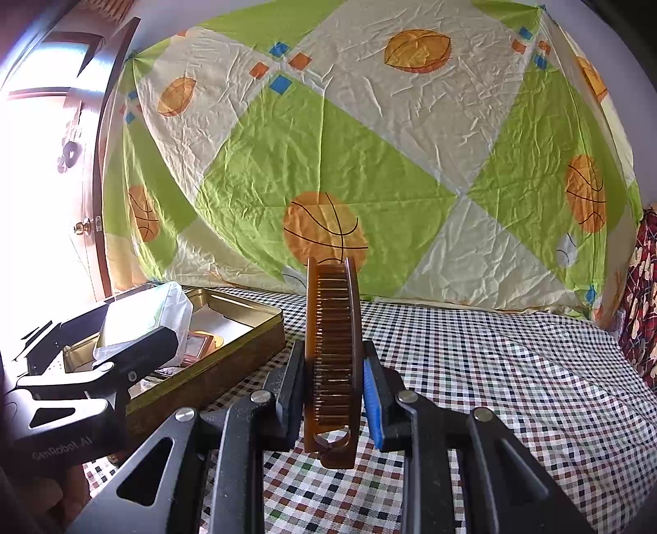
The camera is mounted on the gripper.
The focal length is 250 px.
Q: Give the depth of the surface at (317, 485) relative to the camera. Give it in metres.
A: ~0.139 m.
Q: Give the depth of the surface at (187, 211) relative to the camera. Give it in metres.
A: ~0.512 m.
Q: Give the depth of the surface at (263, 288) relative to the camera. Give it in metres.
A: ~0.537 m.
Q: Give the depth of the surface at (398, 166) relative to the camera. Give it in metres.
A: ~0.373 m.
Q: Give the depth of the surface at (426, 141) relative to the camera. Give it in metres.
A: ~0.349 m.
